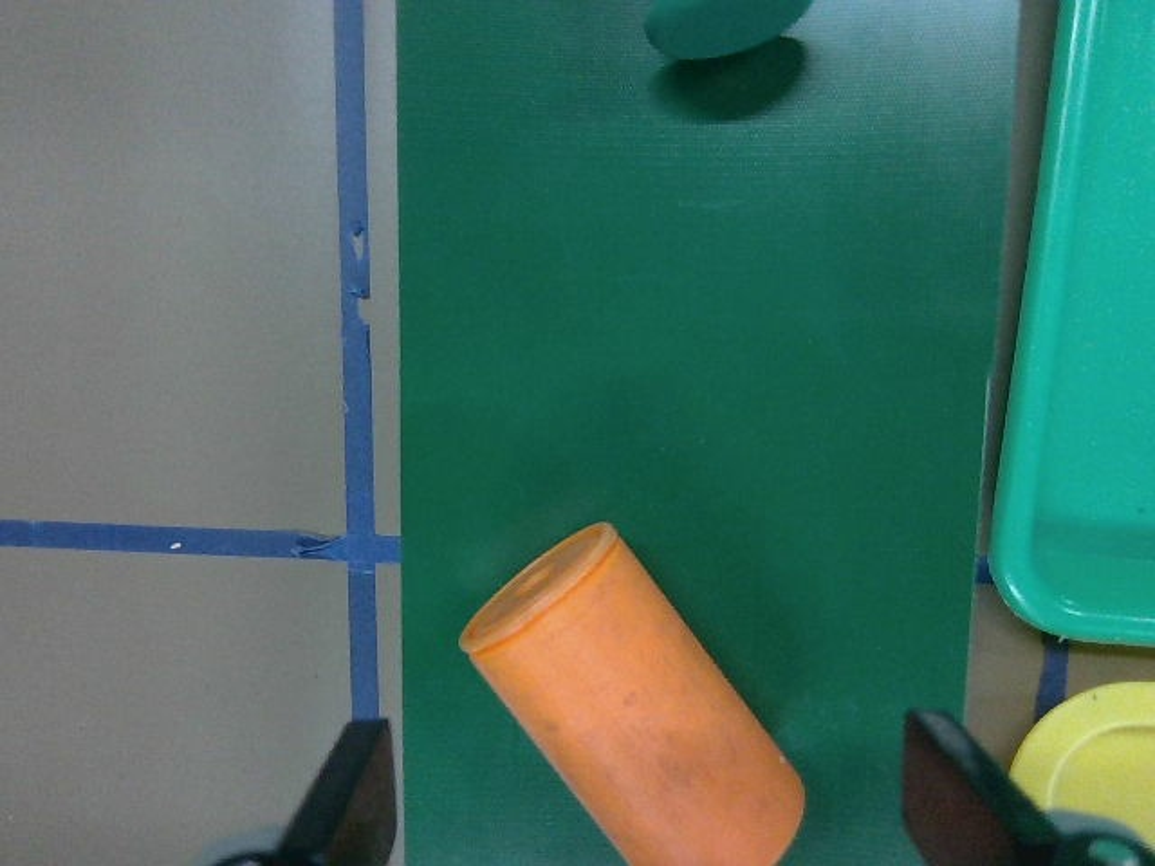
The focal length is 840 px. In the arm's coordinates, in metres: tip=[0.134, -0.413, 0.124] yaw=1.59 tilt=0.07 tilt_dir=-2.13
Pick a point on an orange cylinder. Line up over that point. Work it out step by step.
Orange cylinder: at (583, 648)
Where the gripper would land: (642, 693)
Offset right in the picture ≈ -0.013 m
Offset up in the picture ≈ 0.010 m
Picture right, in the arm's axes = (cos(yaw), sin(yaw)) = (cos(1.59), sin(1.59)) = (-0.019, 1.000)
Picture up, in the arm's axes = (-sin(yaw), cos(yaw)) = (-1.000, -0.019)
Move = offset right × picture right + offset up × picture up = -0.013 × (-0.019, 1.000) + 0.010 × (-1.000, -0.019) = (-0.010, -0.013) m
Goal = tip + move = (0.134, -0.413) + (-0.010, -0.013) = (0.124, -0.426) m
Distance to move = √((-0.010)² + (-0.013)²) = 0.016 m
Already lined up (within 0.02 m)? 0.016 < 0.02, so yes
